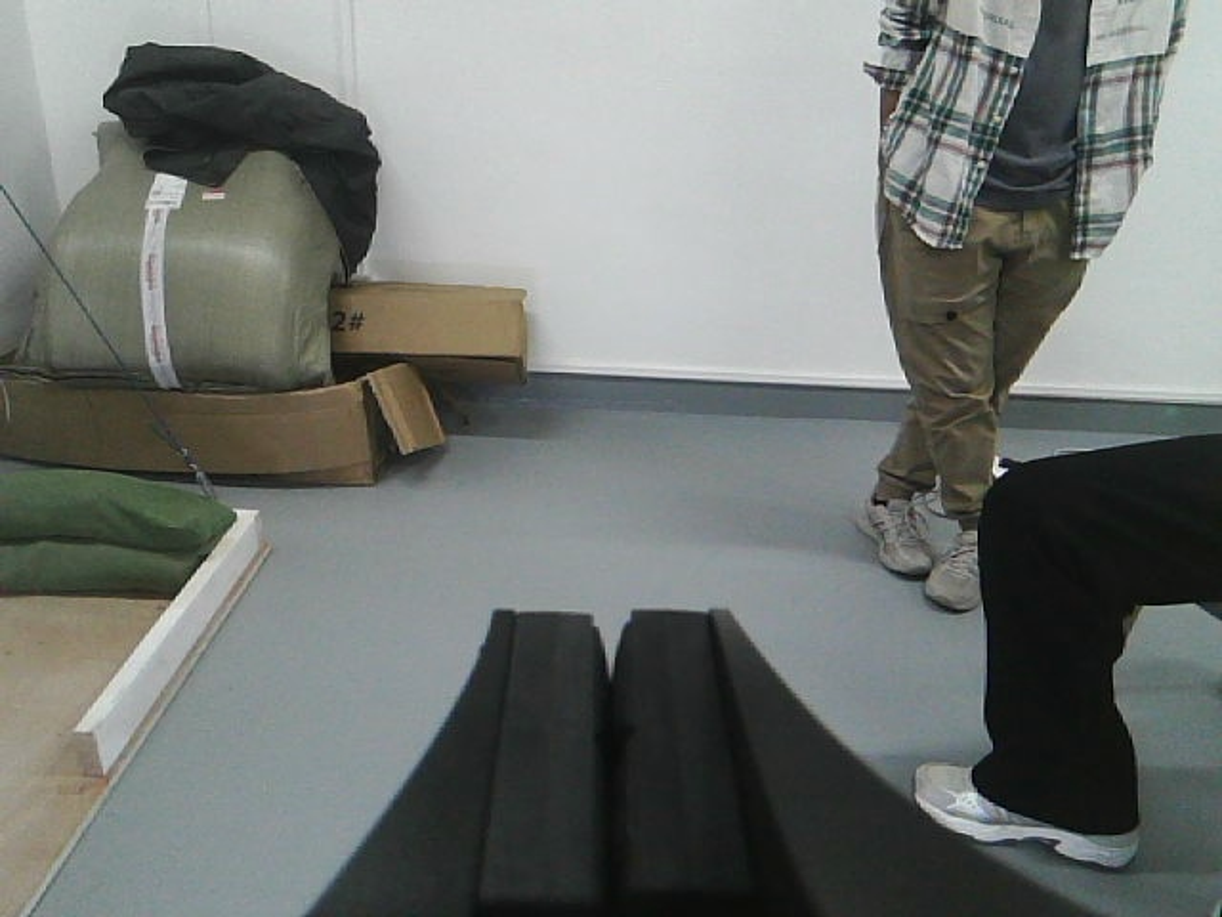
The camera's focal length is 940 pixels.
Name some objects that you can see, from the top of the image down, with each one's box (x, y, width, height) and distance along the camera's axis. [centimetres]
1. plaid shirt: [865, 0, 323, 258], 148.5 cm
2. black jacket: [103, 44, 277, 229], 214.5 cm
3. large green wrapped bundle: [19, 122, 325, 270], 206.9 cm
4. khaki pants: [874, 203, 212, 317], 171.8 cm
5. brown cardboard box: [330, 283, 197, 101], 236.5 cm
6. brown cardboard box: [0, 363, 445, 120], 216.8 cm
7. black pants: [974, 436, 248, 397], 113.5 cm
8. green fabric bag: [0, 468, 237, 90], 170.2 cm
9. large green wrapped bundle: [0, 468, 237, 128], 171.3 cm
10. white sneaker: [855, 499, 79, 78], 200.8 cm
11. white sneaker: [924, 531, 57, 80], 188.0 cm
12. green fabric bag: [0, 541, 208, 57], 170.9 cm
13. white sneaker: [915, 764, 223, 105], 133.6 cm

